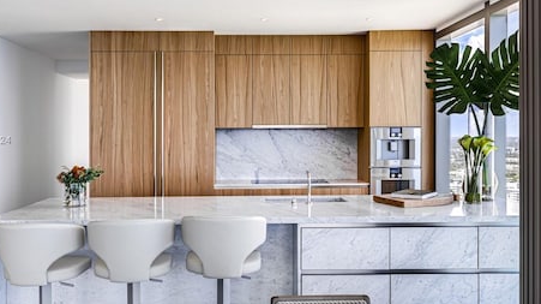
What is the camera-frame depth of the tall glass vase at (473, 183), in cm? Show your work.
Edges: (472, 168), (470, 204)
Physical size across the line of sight ≈ 25.2 cm
Size in the image = sqrt((472 - 470)^2 + (204 - 168)^2) = 36 px
Focal length ≈ 530 px
Depth = focal length * physical size / size in the image = 530 * 25.2 / 36 = 371.0 cm
